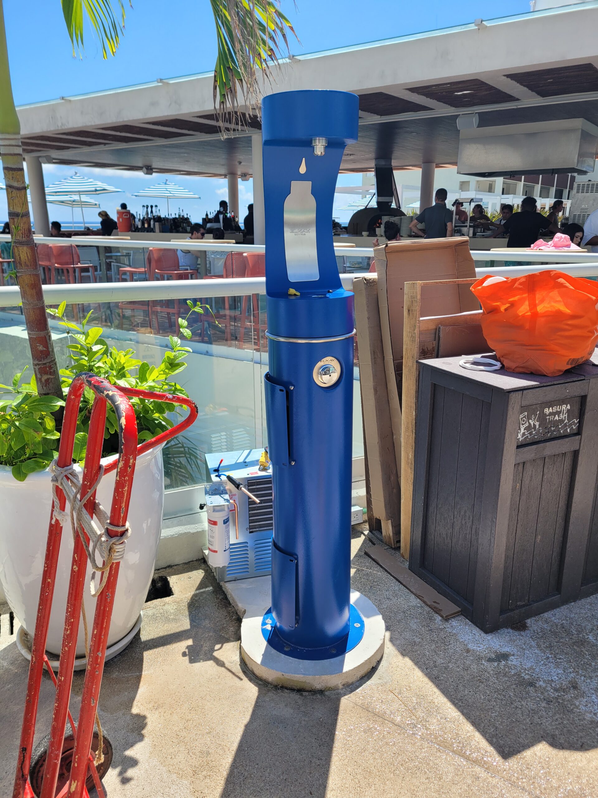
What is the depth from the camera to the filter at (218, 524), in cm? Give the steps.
Edges: (216, 482), (220, 567)
True size parallel to the image plane ~ 32.0 cm
Size in the image = sqrt((220 - 216)**2 + (567 - 482)**2) = 85 px
Focal length ~ 600 px
Depth = focal length * true size / size in the image = 600 * 32.0 / 85 = 225.9 cm
